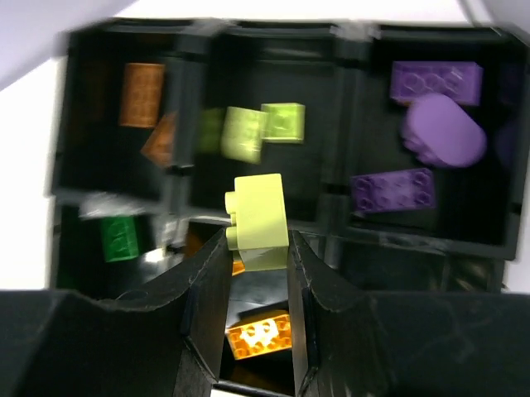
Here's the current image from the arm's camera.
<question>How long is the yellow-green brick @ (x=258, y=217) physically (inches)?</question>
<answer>Approximately 1.7 inches.</answer>
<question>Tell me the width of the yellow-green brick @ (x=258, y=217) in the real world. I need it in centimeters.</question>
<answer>Around 2.3 centimeters, I'd say.</answer>
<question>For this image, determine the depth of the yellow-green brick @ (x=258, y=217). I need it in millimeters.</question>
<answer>I'd estimate 136 millimeters.</answer>
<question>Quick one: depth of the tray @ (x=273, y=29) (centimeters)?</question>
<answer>The depth is 27.4 centimeters.</answer>
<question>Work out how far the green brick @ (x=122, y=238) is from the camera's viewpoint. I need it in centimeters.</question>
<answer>Looks like 32.8 centimeters.</answer>
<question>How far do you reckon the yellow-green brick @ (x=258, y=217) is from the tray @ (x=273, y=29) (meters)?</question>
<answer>Roughly 0.204 meters.</answer>
